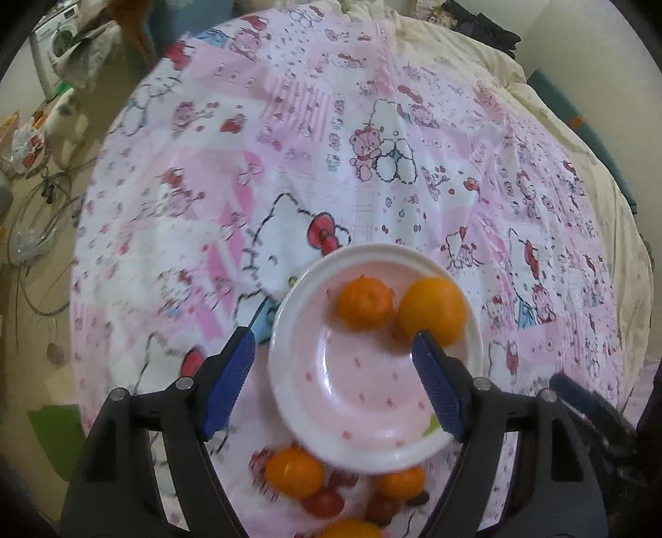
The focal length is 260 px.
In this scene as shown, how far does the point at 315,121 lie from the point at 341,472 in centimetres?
36.6

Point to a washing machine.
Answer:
(54, 42)

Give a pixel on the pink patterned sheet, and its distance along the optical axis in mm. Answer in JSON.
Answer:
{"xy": [289, 165], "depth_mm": 241}

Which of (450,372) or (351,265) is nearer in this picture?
(450,372)

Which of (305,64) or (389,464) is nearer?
(389,464)

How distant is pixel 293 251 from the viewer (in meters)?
0.22

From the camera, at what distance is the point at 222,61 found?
0.697ft

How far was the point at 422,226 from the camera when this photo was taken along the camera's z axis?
0.25 m

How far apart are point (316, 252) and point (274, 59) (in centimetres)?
29.0

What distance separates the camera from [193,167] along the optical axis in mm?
199

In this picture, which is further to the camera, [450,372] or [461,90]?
[461,90]

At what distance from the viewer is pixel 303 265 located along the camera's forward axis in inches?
8.60

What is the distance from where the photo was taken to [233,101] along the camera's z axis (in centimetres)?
23.5

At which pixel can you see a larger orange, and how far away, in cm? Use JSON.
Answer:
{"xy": [432, 311], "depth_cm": 19.0}

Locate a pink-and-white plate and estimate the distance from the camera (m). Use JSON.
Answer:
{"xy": [364, 418], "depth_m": 0.188}

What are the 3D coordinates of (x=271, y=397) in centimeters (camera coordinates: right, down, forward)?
(-4.6, 9.9, 17.0)

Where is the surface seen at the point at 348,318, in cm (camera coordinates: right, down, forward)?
(1.3, 4.2, 20.0)

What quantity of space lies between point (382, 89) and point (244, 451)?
17.18 inches

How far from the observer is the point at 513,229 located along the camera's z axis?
29.9 centimetres

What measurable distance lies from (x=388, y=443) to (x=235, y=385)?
0.16 metres

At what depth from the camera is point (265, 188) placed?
0.22 metres

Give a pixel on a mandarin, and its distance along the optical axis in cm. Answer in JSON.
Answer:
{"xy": [364, 303], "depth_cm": 19.5}
